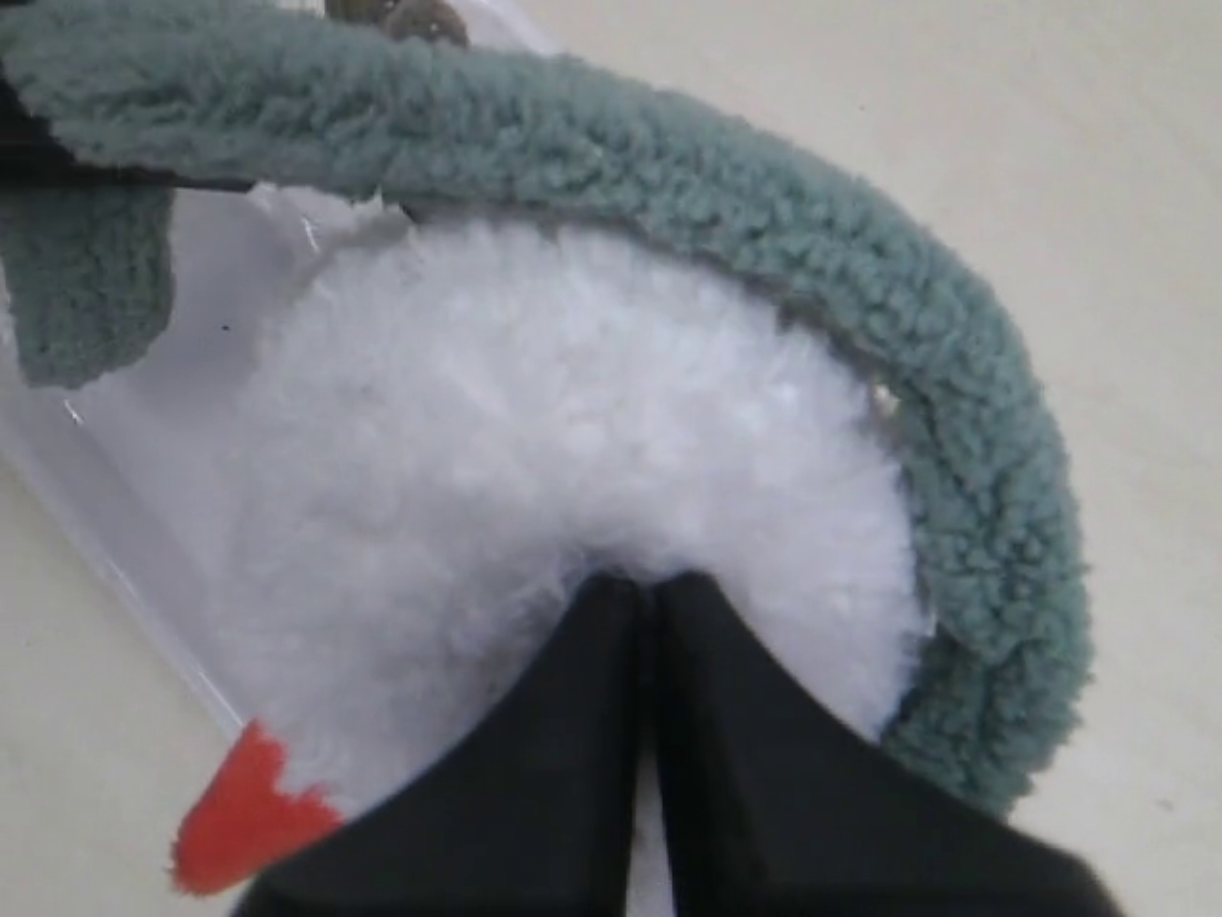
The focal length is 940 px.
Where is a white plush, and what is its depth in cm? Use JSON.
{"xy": [499, 409], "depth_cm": 11.7}
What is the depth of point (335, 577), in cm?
12.5
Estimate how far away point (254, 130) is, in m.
0.10
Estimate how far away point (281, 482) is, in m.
0.12
